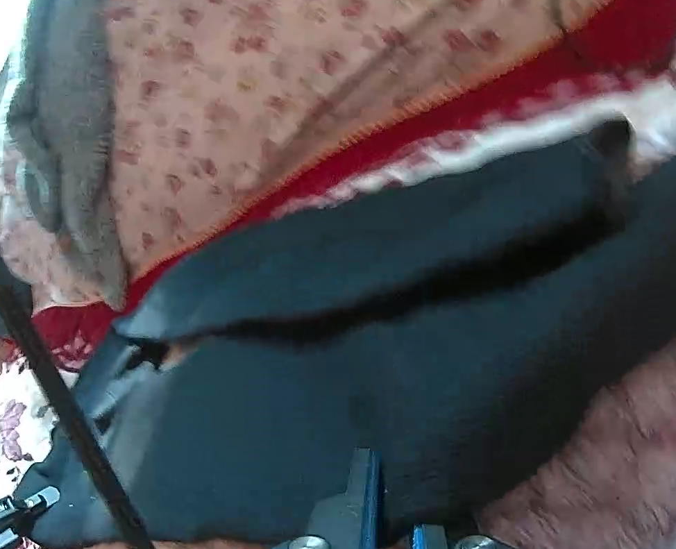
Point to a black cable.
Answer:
(7, 307)

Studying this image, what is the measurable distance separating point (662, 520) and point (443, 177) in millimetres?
187

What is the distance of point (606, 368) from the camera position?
100 mm

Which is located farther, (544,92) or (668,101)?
(544,92)

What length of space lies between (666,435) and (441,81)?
1.152 ft

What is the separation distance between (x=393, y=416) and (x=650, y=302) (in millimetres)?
86

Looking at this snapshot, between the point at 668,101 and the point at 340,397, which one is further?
the point at 668,101

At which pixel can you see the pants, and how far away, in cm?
[382,363], 14.8 cm

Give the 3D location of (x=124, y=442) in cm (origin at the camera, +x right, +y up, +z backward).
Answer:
(-14.7, -10.5, -24.7)

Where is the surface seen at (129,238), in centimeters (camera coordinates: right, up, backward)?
(-32.1, 6.7, -60.5)

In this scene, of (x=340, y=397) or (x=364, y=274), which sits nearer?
(x=340, y=397)

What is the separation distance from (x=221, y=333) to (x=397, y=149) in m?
0.20

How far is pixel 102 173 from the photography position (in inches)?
22.64

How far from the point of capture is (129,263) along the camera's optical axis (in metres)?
0.63

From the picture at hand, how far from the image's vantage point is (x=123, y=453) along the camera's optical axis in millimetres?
241

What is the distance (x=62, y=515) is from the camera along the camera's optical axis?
28.9cm

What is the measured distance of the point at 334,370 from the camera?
165 millimetres

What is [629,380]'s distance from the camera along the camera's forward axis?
0.332 feet

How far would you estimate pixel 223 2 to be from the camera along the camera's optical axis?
424mm
